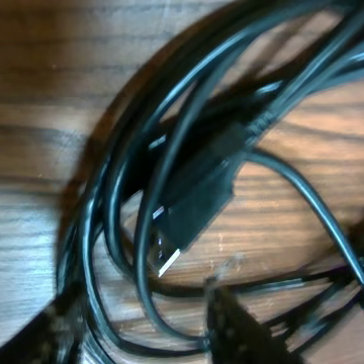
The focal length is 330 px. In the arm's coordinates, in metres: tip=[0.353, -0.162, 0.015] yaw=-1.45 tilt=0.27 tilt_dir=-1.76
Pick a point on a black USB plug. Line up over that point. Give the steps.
Black USB plug: pixel (195, 203)
Spot straight below the gripper: (136, 264)
Offset right in the picture ≈ 0.019 m
Offset up in the picture ≈ 0.021 m
Picture right, in the arm's axes = (cos(yaw), sin(yaw)) = (cos(-1.45), sin(-1.45)) = (0.121, -0.993)
Picture up, in the arm's axes = (-sin(yaw), cos(yaw)) = (0.993, 0.121)
Move = offset right × picture right + offset up × picture up = 0.019 × (0.121, -0.993) + 0.021 × (0.993, 0.121) = (0.023, -0.016) m
Goal = tip + move = (0.353, -0.162) + (0.023, -0.016) = (0.376, -0.178) m
Length of the move = √(0.023² + (-0.016)²) = 0.028 m
Lined up to begin with (within 0.02 m)? 0.028 ≥ 0.02, so no
